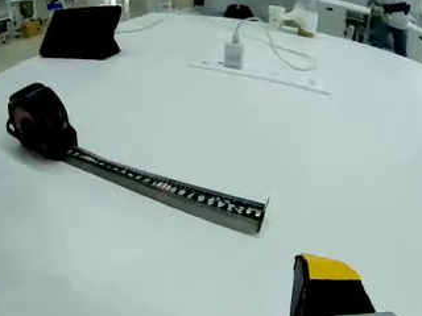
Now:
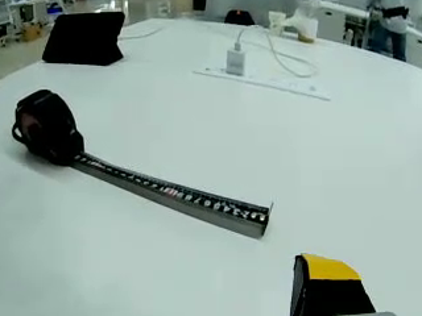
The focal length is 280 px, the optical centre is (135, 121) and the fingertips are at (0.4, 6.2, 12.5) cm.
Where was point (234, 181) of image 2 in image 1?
[228, 175]
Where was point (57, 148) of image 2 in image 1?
[48, 141]
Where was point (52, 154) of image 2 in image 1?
[43, 148]
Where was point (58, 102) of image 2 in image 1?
[50, 95]
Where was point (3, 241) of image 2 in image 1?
out of view
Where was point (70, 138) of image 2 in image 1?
[63, 132]
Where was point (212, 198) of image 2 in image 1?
[207, 193]
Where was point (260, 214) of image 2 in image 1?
[255, 210]
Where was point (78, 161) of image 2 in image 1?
[71, 155]
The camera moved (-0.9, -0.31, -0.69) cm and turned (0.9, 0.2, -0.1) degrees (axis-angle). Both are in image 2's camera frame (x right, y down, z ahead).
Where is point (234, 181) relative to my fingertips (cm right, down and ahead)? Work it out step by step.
Same point in image 1: (228, 175)
Lens distortion: small
Without the rotation = (228, 175) rotated by (-0.9, -0.2, 0.1) degrees = (227, 180)
Disparity in x = 227 - 234 = -7 px, too small to triangulate
Depth by eye: about 29.3 cm
Right of the camera: about 10.9 cm
Down from the camera: about 6.6 cm
Offset = (right, down, depth) - fingertips = (10.9, 6.6, 29.3) - (0.4, 6.2, 12.5) = (10.5, 0.4, 16.8) cm
Between the fingers? no
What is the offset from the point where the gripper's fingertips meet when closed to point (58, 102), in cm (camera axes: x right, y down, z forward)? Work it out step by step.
Same point in image 1: (50, 95)
Lens distortion: small
Without the rotation = (50, 95) rotated by (-0.9, -0.2, 0.1) degrees = (49, 99)
Disparity in x = 49 - 58 = -9 px, too small to triangulate
Depth by eye: about 32.8 cm
Right of the camera: about -9.3 cm
Down from the camera: about -2.4 cm
Offset = (right, down, depth) - fingertips = (-9.3, -2.4, 32.8) - (0.4, 6.2, 12.5) = (-9.7, -8.6, 20.3) cm
Between the fingers? no
